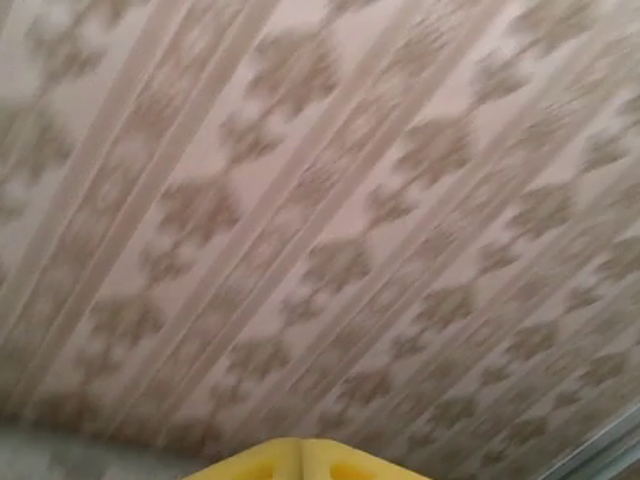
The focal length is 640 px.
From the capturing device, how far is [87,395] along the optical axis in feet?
2.001

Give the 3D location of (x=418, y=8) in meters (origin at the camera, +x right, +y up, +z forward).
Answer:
(0.067, 0.158, 0.437)

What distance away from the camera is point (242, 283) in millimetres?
563

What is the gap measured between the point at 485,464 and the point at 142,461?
1.579ft

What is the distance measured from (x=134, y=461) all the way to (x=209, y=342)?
16.4 centimetres

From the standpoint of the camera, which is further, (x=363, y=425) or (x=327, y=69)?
(x=363, y=425)

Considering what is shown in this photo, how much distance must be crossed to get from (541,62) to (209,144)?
10.17 inches

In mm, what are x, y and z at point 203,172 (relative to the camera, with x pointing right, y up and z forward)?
(-89, 52, 480)

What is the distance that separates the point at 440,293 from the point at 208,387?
0.252m

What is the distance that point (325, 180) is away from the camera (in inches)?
20.15

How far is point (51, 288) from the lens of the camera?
516 millimetres

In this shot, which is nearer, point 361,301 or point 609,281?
point 361,301

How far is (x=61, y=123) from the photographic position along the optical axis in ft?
1.403

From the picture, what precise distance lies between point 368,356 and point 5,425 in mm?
365

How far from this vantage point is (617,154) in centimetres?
57.0

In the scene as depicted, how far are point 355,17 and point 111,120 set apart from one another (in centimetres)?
18.1

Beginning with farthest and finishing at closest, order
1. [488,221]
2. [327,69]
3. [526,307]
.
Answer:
1. [526,307]
2. [488,221]
3. [327,69]

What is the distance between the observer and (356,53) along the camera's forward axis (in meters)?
0.447

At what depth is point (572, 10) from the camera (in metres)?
0.465

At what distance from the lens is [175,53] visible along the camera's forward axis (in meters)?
0.416

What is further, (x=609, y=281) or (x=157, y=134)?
(x=609, y=281)

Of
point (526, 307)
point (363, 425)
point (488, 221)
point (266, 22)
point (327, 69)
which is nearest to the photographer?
point (266, 22)

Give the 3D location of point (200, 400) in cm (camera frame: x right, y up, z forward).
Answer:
(-12.5, -16.6, 65.4)
